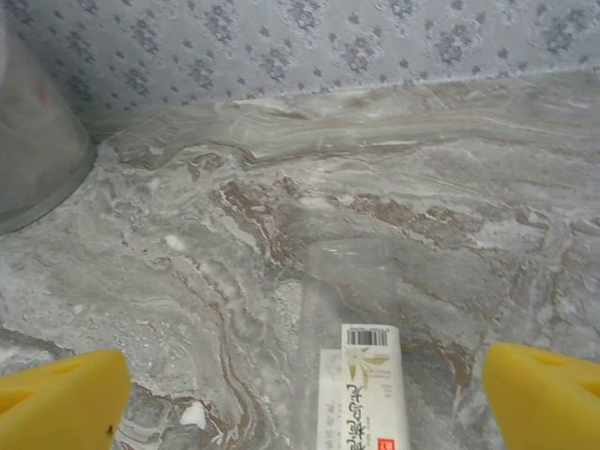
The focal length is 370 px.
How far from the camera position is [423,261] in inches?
12.31

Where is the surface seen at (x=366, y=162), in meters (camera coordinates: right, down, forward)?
(0.071, -0.068, 0.399)

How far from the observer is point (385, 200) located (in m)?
0.362

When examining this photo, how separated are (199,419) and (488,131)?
38.6 centimetres

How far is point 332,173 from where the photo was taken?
0.401 m

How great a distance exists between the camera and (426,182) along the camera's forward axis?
0.364 metres

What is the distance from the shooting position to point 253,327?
310 millimetres

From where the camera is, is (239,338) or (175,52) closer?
(239,338)

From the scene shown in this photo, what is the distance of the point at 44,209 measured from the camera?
47.1 cm

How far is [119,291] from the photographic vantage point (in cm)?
36.8

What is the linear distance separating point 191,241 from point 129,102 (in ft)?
1.180

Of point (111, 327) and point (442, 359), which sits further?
point (111, 327)

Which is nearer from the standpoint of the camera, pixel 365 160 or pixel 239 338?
pixel 239 338

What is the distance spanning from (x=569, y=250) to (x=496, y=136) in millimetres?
146

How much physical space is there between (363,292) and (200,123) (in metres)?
0.355

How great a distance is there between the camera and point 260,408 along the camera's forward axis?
0.270 m

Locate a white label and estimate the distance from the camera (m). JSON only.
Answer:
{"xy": [358, 384], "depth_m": 0.217}

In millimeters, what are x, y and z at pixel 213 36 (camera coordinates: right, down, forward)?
(-119, -255, 490)
